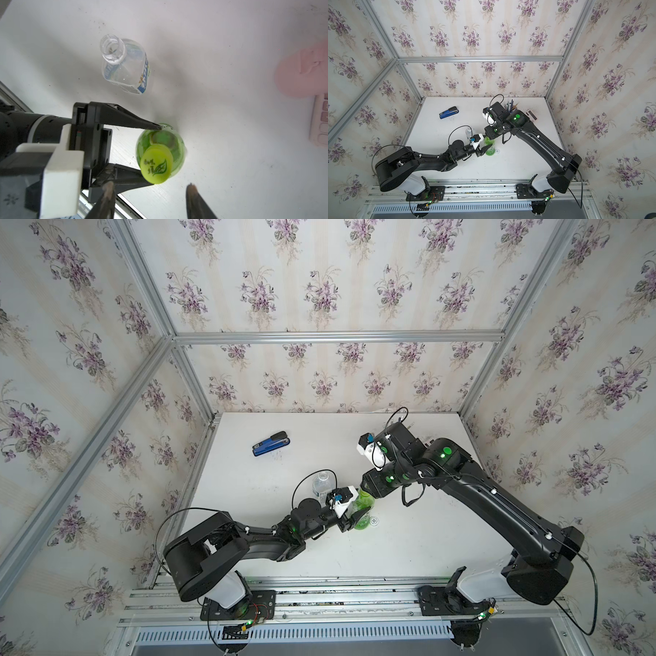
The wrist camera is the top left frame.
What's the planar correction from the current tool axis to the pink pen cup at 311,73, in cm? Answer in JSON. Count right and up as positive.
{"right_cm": 29, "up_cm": 3}
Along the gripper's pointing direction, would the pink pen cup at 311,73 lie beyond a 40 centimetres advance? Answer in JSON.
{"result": false}
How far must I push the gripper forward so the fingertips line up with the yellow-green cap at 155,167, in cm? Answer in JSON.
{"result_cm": 3}
